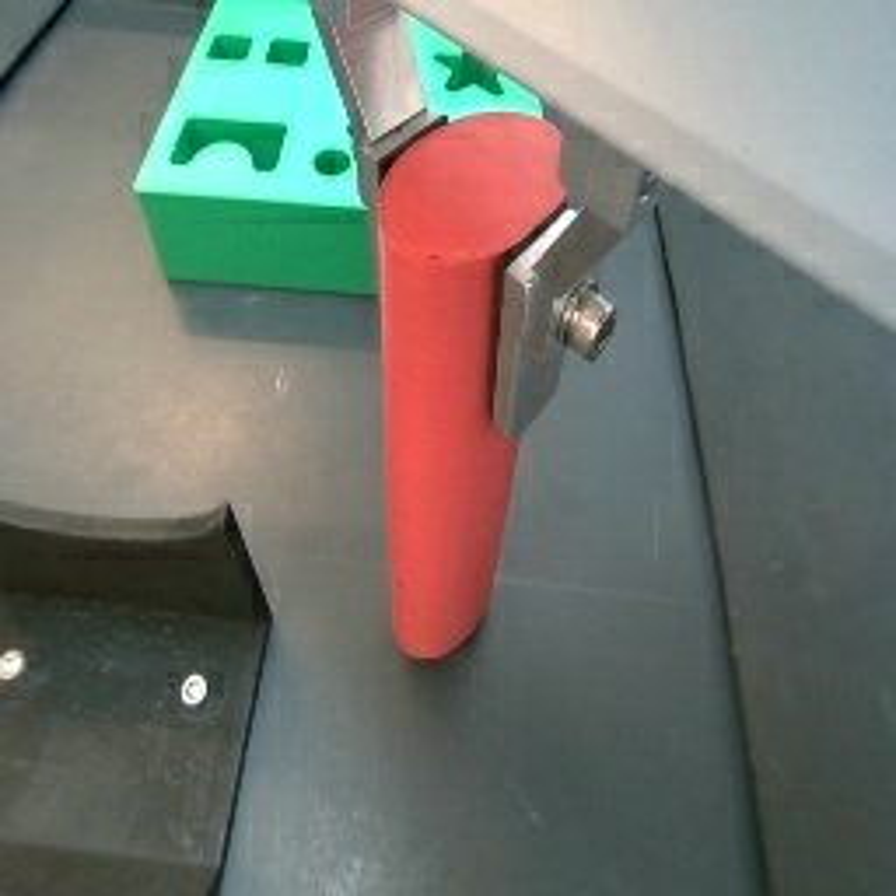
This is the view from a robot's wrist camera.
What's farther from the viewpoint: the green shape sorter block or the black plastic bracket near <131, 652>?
The green shape sorter block
